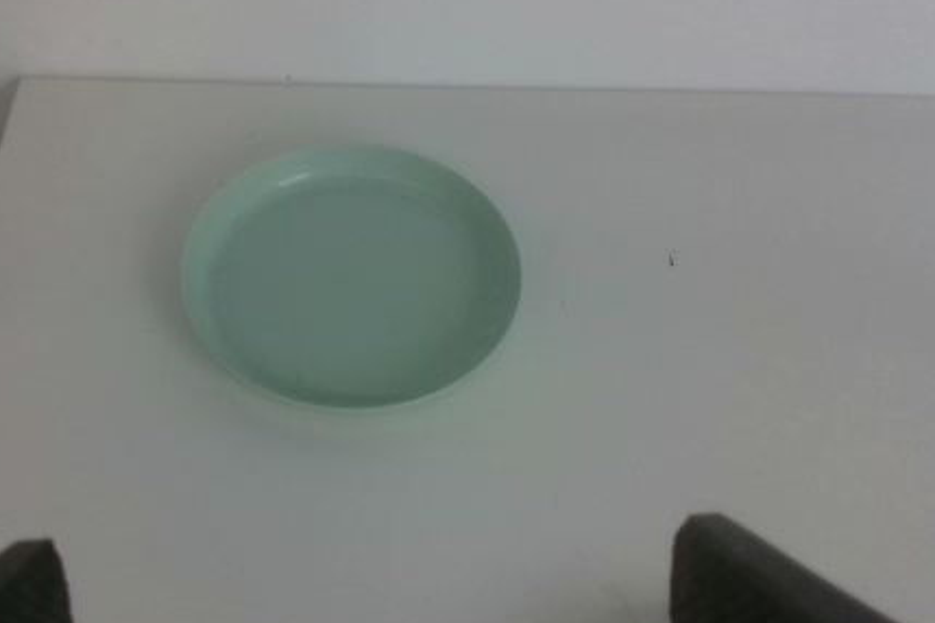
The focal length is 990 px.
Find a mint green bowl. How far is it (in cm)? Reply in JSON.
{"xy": [351, 279], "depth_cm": 56.0}
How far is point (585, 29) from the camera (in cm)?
61.6
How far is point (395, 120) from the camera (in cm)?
64.2
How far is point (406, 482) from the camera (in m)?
0.489
